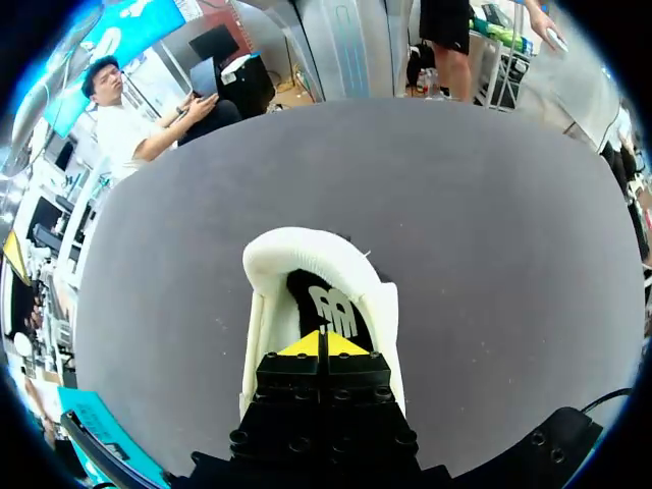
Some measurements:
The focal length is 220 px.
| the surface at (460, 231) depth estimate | 18.0 centimetres. |
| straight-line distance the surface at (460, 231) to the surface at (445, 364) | 12.4 centimetres. |
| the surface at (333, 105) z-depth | 29.5 centimetres. |
